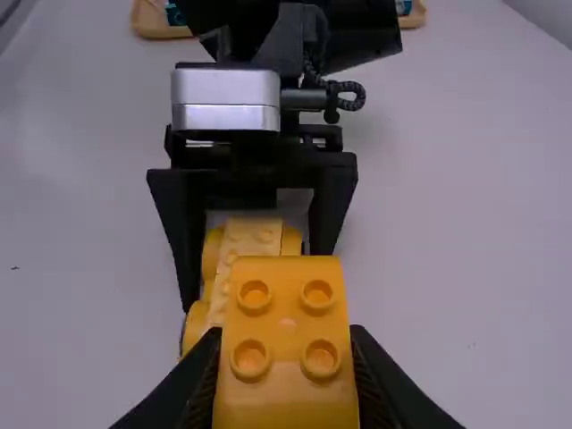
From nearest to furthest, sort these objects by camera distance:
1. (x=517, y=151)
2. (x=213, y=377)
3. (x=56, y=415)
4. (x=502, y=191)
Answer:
1. (x=213, y=377)
2. (x=56, y=415)
3. (x=502, y=191)
4. (x=517, y=151)

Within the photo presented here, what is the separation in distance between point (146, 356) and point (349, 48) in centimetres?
21.3

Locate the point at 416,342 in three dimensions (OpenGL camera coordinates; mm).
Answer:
(73, -70, -196)

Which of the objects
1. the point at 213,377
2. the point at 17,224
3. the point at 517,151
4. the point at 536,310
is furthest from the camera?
the point at 517,151

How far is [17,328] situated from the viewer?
195 millimetres

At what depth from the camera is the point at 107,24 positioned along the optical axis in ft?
1.427

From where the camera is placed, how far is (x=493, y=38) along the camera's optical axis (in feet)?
1.439

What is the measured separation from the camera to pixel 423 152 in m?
0.297

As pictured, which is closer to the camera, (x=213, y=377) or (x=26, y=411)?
(x=213, y=377)

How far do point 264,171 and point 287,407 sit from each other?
5.30 inches

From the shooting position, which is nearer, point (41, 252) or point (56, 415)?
point (56, 415)

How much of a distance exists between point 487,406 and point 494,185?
0.169m

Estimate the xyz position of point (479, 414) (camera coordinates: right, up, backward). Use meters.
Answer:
(0.096, -0.098, -0.174)

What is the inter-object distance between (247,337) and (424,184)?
0.756ft

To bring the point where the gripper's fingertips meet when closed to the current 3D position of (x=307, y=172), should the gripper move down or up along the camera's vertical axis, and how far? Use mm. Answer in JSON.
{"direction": "up", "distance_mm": 61}

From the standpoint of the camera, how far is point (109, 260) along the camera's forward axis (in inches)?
8.81

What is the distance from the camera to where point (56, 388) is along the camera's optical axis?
0.177 metres

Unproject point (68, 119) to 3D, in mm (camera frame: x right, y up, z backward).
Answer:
(-197, 90, -313)

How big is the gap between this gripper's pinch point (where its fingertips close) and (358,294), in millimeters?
127

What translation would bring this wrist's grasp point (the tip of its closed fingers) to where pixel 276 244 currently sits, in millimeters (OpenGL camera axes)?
(-6, 21, -89)

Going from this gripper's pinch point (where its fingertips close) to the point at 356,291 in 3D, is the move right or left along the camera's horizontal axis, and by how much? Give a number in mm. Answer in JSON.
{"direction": "right", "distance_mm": 42}

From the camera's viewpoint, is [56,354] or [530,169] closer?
[56,354]

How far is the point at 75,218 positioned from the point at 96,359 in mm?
106

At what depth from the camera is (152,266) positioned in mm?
222

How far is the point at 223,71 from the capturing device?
12.9 centimetres

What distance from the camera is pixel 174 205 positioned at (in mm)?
184

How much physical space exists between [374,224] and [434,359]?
95 mm
